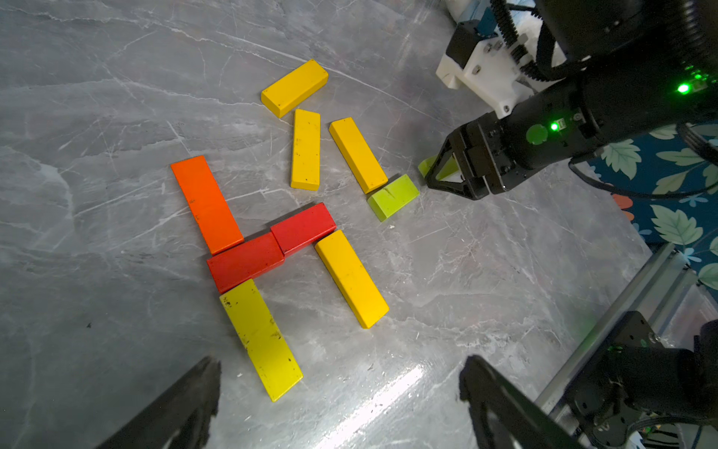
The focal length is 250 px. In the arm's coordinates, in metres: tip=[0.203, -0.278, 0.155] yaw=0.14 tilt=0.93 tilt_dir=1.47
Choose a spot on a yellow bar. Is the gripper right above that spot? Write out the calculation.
Yellow bar: pixel (292, 89)
Spot straight below the gripper: (297, 355)
Offset right in the picture ~ -0.031 m
Offset up in the picture ~ 0.270 m
Picture right, in the arm's axes = (cos(yaw), sin(yaw)) = (cos(0.14), sin(0.14)) = (0.990, 0.140)
Picture up, in the arm's axes = (-sin(yaw), cos(yaw)) = (-0.140, 0.990)
Move = offset right * picture right + offset up * picture up = -0.031 * (0.990, 0.140) + 0.270 * (-0.140, 0.990) = (-0.068, 0.263) m
New position = tip + move = (0.203, -0.278) + (-0.068, 0.263) = (0.135, -0.015) m
Distance to move = sqrt((-0.068)**2 + 0.263**2) = 0.272 m
Lined up (within 0.02 m)? 0.272 >= 0.02, so no
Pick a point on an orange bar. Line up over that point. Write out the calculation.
Orange bar: pixel (198, 184)
Spot straight below the gripper: (297, 355)
Offset right in the picture ~ -0.103 m
Offset up in the picture ~ 0.134 m
Picture right, in the arm's axes = (cos(yaw), sin(yaw)) = (cos(0.14), sin(0.14)) = (0.990, 0.140)
Picture up, in the arm's axes = (-sin(yaw), cos(yaw)) = (-0.140, 0.990)
Move = offset right * picture right + offset up * picture up = -0.103 * (0.990, 0.140) + 0.134 * (-0.140, 0.990) = (-0.121, 0.118) m
New position = tip + move = (0.203, -0.278) + (-0.121, 0.118) = (0.082, -0.160) m
Distance to move = sqrt((-0.121)**2 + 0.118**2) = 0.169 m
Lined up before the move (within 0.02 m)? 0.169 >= 0.02, so no
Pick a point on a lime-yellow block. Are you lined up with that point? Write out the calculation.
Lime-yellow block: pixel (252, 321)
Spot straight below the gripper: (297, 355)
Offset right in the picture ~ -0.040 m
Offset up in the picture ~ 0.024 m
Picture right, in the arm's axes = (cos(yaw), sin(yaw)) = (cos(0.14), sin(0.14)) = (0.990, 0.140)
Picture up, in the arm's axes = (-sin(yaw), cos(yaw)) = (-0.140, 0.990)
Move = offset right * picture right + offset up * picture up = -0.040 * (0.990, 0.140) + 0.024 * (-0.140, 0.990) = (-0.043, 0.018) m
New position = tip + move = (0.203, -0.278) + (-0.043, 0.018) = (0.160, -0.260) m
Distance to move = sqrt((-0.043)**2 + 0.018**2) = 0.047 m
Lined up (within 0.02 m)? 0.047 >= 0.02, so no
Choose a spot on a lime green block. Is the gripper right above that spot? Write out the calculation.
Lime green block: pixel (397, 194)
Spot straight below the gripper: (297, 355)
Offset right in the picture ~ 0.101 m
Offset up in the picture ~ 0.160 m
Picture right, in the arm's axes = (cos(yaw), sin(yaw)) = (cos(0.14), sin(0.14)) = (0.990, 0.140)
Picture up, in the arm's axes = (-sin(yaw), cos(yaw)) = (-0.140, 0.990)
Move = offset right * picture right + offset up * picture up = 0.101 * (0.990, 0.140) + 0.160 * (-0.140, 0.990) = (0.078, 0.173) m
New position = tip + move = (0.203, -0.278) + (0.078, 0.173) = (0.281, -0.105) m
Distance to move = sqrt(0.078**2 + 0.173**2) = 0.190 m
Lined up (within 0.02 m)? 0.190 >= 0.02, so no
